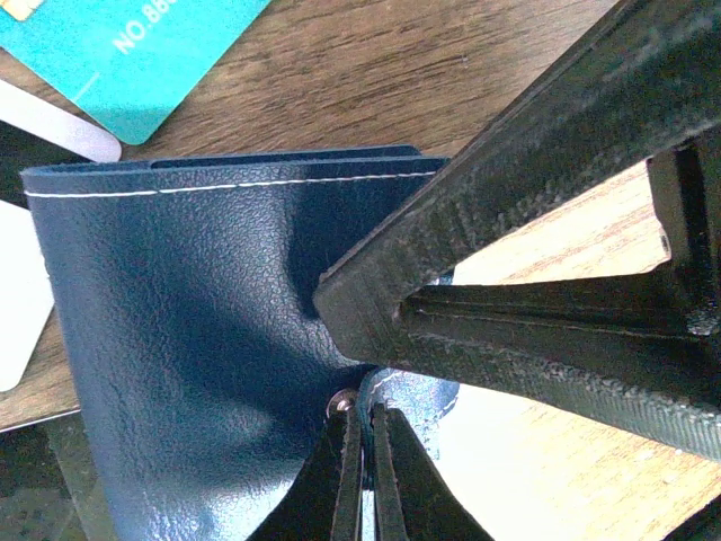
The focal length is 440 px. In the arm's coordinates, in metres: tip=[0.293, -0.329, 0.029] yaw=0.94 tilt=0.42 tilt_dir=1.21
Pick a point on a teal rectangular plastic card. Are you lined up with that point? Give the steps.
Teal rectangular plastic card: at (126, 61)
Where the gripper would land: (367, 435)
Gap right in the image ≈ -0.036 m
Gap up in the image ≈ 0.074 m
Image right, in the arm's axes = (cos(yaw), sin(yaw)) = (cos(0.94), sin(0.94)) = (0.590, 0.808)
Image up, in the arm's axes = (-sin(yaw), cos(yaw)) = (-0.808, 0.590)
Move = gap right · image right + gap up · image up = -0.036 · (0.590, 0.808) + 0.074 · (-0.808, 0.590) = (-0.081, 0.015) m
New position = tip + move = (0.293, -0.329) + (-0.081, 0.015) = (0.212, -0.314) m
Distance to move = √((-0.081)² + 0.015²) = 0.082 m
Lined up (within 0.02 m)? 0.082 ≥ 0.02, so no
